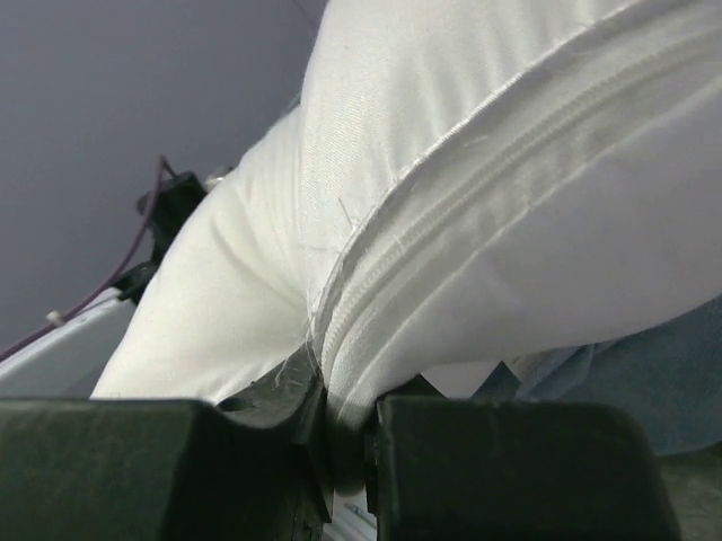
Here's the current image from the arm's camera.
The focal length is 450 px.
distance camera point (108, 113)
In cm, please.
~68.1 centimetres
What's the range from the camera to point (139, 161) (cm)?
~72.1 centimetres
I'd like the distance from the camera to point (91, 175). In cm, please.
~67.6 centimetres
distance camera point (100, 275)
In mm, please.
~705 millimetres
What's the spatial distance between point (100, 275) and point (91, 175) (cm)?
~15.8 centimetres
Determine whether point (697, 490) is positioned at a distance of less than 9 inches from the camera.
no
